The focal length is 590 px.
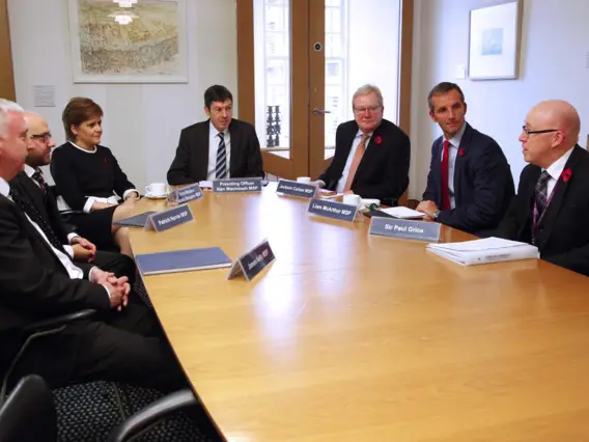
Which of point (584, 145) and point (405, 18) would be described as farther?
point (405, 18)

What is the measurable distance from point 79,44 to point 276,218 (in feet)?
10.8

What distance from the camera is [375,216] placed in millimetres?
2672

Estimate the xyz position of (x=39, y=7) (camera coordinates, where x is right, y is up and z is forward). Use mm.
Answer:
(-2141, 1792, 4937)

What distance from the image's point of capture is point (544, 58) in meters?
4.68

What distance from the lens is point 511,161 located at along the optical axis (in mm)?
5142

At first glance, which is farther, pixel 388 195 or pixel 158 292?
pixel 388 195

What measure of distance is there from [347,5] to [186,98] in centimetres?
187

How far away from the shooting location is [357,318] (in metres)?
1.54

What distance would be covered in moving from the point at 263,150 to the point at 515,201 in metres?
3.55

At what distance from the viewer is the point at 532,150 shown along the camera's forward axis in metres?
2.45

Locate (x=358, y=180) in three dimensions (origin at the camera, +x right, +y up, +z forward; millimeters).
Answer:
(411, 264, 3826)

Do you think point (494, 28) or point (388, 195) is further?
point (494, 28)

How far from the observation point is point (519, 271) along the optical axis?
192 centimetres

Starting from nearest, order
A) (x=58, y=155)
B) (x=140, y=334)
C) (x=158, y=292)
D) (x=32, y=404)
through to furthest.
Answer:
(x=32, y=404), (x=158, y=292), (x=140, y=334), (x=58, y=155)

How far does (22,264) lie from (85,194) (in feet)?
6.68

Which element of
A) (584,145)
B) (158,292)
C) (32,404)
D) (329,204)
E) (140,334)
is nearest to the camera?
(32,404)

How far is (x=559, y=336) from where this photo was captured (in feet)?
4.61

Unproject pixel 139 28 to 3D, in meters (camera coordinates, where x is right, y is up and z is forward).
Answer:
(-1.38, 1.71, 5.23)

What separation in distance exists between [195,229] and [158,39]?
3.31m

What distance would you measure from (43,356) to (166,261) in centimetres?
49

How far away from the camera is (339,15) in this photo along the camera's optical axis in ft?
19.3

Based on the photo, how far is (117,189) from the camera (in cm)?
392
